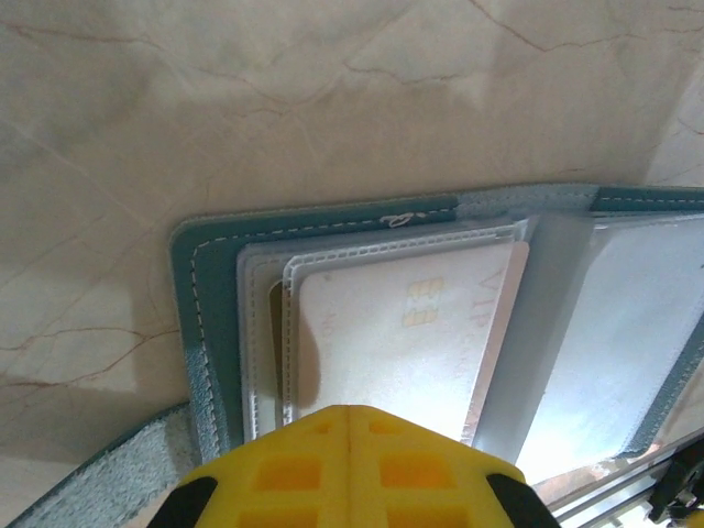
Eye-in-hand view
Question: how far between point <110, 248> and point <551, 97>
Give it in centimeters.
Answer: 9.3cm

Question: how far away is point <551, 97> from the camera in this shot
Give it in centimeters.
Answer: 9.4cm

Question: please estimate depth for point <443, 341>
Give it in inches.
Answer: 3.9in

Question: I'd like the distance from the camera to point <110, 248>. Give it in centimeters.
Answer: 7.0cm

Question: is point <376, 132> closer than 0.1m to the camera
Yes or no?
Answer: yes

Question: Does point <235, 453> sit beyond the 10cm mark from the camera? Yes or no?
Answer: no

